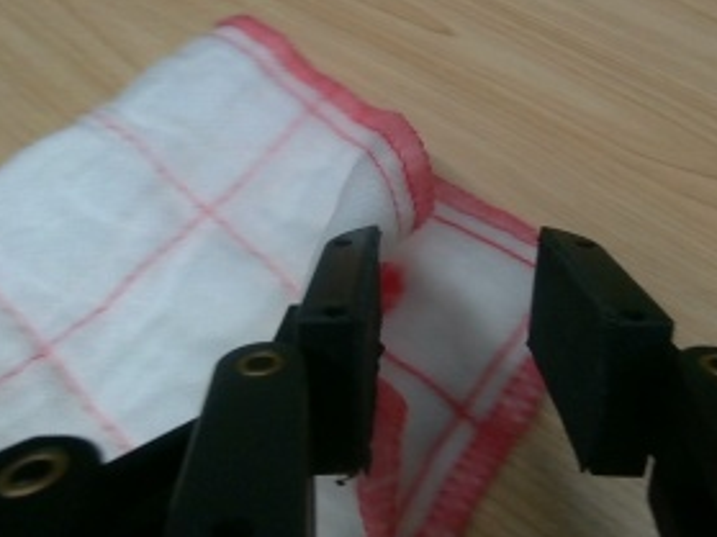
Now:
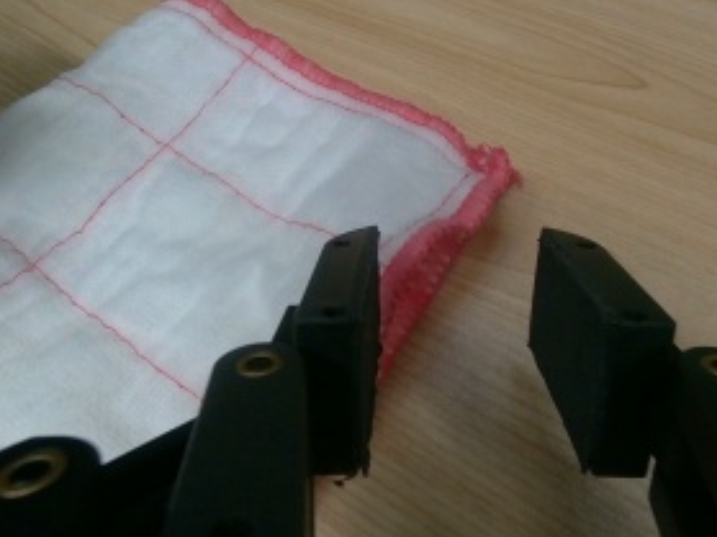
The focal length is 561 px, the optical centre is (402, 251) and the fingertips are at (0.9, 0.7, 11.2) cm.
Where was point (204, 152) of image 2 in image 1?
[252, 225]
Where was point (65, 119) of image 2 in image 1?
[95, 167]
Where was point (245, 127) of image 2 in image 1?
[301, 196]
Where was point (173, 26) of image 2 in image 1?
[227, 64]
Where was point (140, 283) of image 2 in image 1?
[166, 396]
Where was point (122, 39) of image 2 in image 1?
[166, 74]
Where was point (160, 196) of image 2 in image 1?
[197, 277]
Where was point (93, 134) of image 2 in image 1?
[126, 190]
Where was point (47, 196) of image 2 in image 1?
[67, 261]
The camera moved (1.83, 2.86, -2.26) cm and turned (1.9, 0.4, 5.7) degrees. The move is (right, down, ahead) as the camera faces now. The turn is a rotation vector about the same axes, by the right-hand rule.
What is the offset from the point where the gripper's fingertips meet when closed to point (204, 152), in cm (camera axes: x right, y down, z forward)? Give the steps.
In image 1: (252, 225)
Lens distortion: small
Corrected for the turn = (252, 225) rotated by (-1.9, -0.4, -5.7) degrees = (247, 259)
Shift in y = 259 − 152 = 107 px
Pixels from centre = 259 − 251 = 8 px
Depth = (focal length × move down − pixels from centre × move ahead) ÷ shift = (561 × 2.86 − 8 × (-2.26)) ÷ 107 = (1604.46 − (-18.08)) ÷ 107 = 1622.54 ÷ 107 = 15.2 cm
Right of the camera = (x − centre x) × depth ÷ focal length = (204 − 402) × 15.2 ÷ 561 = -5.4 cm
Down from the camera = (y − centre y) × depth ÷ focal length = (152 − 251) × 15.2 ÷ 561 = -2.7 cm
Offset = (right, down, depth) − fingertips = (-5.4, -2.7, 15.2) − (0.9, 0.7, 11.2) = (-6.3, -3.4, 4.0) cm
Between the fingers? no
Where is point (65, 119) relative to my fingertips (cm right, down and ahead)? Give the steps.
In image 1: (95, 167)
Lens distortion: small
Corrected for the turn = (95, 167) rotated by (-1.9, -0.4, -5.7) degrees = (85, 217)
Shift in y = 217 − 119 = 98 px
Pixels from centre = 217 − 251 = -34 px
Depth = (focal length × move down − pixels from centre × move ahead) ÷ shift = (561 × 2.86 − (-34) × (-2.26)) ÷ 98 = (1604.46 − 76.84) ÷ 98 = 1527.62 ÷ 98 = 15.6 cm
Right of the camera = (x − centre x) × depth ÷ focal length = (65 − 402) × 15.6 ÷ 561 = -9.4 cm
Down from the camera = (y − centre y) × depth ÷ focal length = (119 − 251) × 15.6 ÷ 561 = -3.7 cm
Offset = (right, down, depth) − fingertips = (-9.4, -3.7, 15.6) − (0.9, 0.7, 11.2) = (-10.3, -4.4, 4.4) cm
Between the fingers? no
